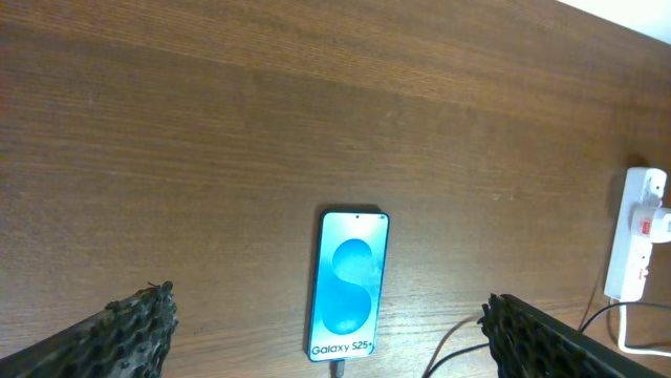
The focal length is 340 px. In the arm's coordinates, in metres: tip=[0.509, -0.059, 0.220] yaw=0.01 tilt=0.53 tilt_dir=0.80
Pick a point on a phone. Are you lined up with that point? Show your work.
Phone: pixel (352, 231)
Where the gripper would land: (237, 205)
Gap right in the image ≈ 0.110 m
Gap up in the image ≈ -0.029 m
Image right, in the arm's axes = (cos(yaw), sin(yaw)) = (cos(0.01), sin(0.01)) = (1.000, 0.010)
Image up, in the arm's axes = (-sin(yaw), cos(yaw)) = (-0.010, 1.000)
Move = gap right * image right + gap up * image up = 0.110 * (1.000, 0.010) + (-0.029) * (-0.010, 1.000) = (0.110, -0.028) m
Target = tip + move = (0.509, -0.059) + (0.110, -0.028) = (0.619, -0.087) m
Distance to move = sqrt(0.110^2 + (-0.028)^2) = 0.114 m
Lined up (within 0.02 m)? 0.114 >= 0.02, so no
